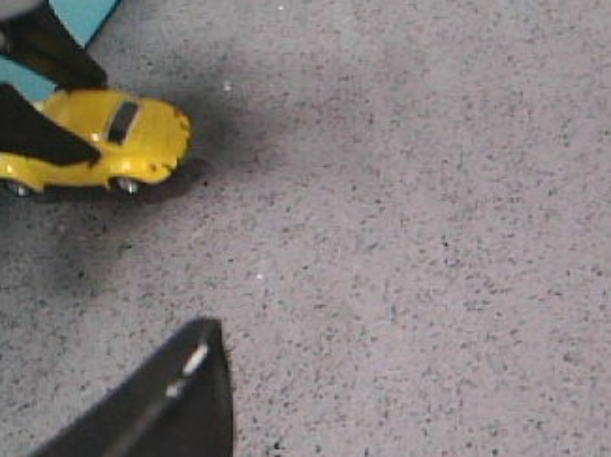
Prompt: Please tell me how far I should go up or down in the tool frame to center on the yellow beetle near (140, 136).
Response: Down: 0.090 m.

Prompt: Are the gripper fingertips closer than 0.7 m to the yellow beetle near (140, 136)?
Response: Yes.

